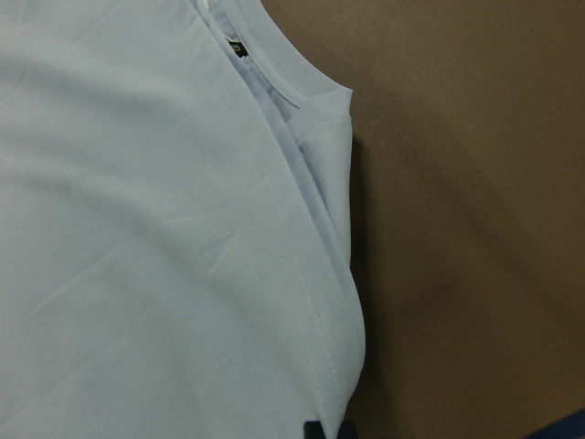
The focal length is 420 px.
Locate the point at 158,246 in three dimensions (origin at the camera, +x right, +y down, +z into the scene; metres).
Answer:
(-0.082, 0.017, 0.255)

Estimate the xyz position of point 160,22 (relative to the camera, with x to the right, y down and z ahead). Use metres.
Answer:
(-0.096, -0.140, 0.303)

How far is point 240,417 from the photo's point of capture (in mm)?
203

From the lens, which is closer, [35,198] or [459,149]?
[459,149]

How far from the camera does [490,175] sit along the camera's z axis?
22.4 centimetres

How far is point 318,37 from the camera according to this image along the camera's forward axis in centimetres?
26.8

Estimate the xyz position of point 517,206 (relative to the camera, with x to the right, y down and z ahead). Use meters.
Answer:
(0.116, -0.006, 0.218)

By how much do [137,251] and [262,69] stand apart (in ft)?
0.444

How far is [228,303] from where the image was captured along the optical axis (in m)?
0.226

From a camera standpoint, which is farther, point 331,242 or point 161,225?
point 161,225

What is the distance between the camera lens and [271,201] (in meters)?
0.223

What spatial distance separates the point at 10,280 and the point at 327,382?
0.256m

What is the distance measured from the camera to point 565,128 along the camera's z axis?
0.714 feet

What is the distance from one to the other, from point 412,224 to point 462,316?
0.054 metres

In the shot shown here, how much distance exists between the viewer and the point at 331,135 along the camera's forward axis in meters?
0.224

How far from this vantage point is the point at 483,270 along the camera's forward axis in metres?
0.217

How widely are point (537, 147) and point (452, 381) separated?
0.421 ft

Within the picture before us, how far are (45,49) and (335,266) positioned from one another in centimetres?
30.2

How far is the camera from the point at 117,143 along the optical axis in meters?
0.282

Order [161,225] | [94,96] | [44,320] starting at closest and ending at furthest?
[161,225] → [44,320] → [94,96]

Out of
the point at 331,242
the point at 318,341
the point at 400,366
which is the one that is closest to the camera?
the point at 318,341

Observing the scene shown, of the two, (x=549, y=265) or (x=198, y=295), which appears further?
(x=198, y=295)
